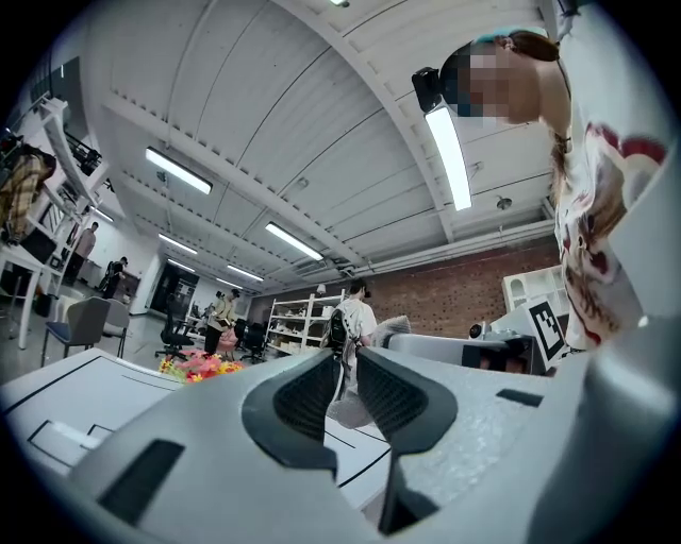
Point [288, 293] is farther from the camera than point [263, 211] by 10.0 ft.
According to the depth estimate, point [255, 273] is 17.7 ft from the camera.
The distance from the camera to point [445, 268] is 9.0 ft.
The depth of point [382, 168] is 5.9 ft.
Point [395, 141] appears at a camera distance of 4.8 ft.
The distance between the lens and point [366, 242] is 10.9 ft.
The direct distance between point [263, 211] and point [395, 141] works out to 8.2 ft.
